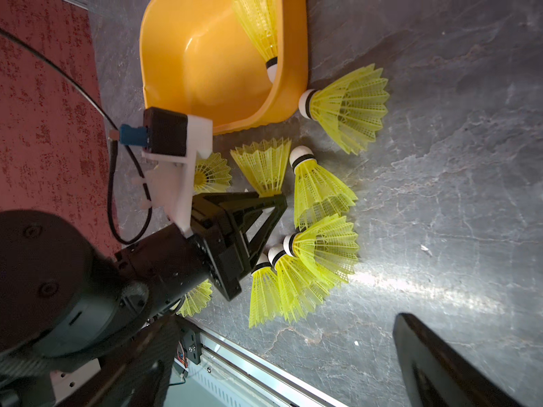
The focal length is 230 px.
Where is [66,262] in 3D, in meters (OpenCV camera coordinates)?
(-0.092, 0.025, 0.109)

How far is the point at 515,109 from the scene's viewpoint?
14.6 cm

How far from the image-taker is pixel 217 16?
299mm

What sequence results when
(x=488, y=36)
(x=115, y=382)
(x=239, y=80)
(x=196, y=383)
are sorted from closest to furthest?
(x=115, y=382) < (x=488, y=36) < (x=239, y=80) < (x=196, y=383)

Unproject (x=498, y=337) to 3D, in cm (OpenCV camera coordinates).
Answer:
(17.7, 9.8, 17.0)

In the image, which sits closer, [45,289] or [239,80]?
[45,289]

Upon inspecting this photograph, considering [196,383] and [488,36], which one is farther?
[196,383]

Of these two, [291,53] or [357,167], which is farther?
[357,167]

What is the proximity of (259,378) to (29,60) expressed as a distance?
0.821 m

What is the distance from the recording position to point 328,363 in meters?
0.275

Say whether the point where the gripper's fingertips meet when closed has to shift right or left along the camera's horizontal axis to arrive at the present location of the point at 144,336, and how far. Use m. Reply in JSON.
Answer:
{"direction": "left", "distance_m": 0.058}

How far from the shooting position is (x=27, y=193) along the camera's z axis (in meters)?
0.574

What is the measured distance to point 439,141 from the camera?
176 millimetres

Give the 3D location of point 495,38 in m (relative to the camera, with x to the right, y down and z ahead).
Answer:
(0.156, -0.107, 0.147)

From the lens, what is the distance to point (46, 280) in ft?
0.342

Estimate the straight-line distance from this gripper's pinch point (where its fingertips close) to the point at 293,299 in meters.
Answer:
0.160

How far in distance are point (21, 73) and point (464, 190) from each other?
2.859ft

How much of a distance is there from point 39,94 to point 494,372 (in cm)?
92.4

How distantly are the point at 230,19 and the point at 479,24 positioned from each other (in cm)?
26.4

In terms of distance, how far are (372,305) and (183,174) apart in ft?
0.703

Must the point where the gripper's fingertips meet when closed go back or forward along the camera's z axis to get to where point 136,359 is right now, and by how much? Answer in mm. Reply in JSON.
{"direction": "back", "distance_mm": 21}

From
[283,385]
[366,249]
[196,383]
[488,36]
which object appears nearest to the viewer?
[488,36]

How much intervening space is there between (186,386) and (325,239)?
0.499m

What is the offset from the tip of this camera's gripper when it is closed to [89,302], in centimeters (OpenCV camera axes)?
(-9.4, -0.4, 2.1)

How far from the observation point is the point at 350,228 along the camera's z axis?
0.756 feet

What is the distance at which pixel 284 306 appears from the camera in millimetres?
258

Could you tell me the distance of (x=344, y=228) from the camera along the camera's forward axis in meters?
0.230
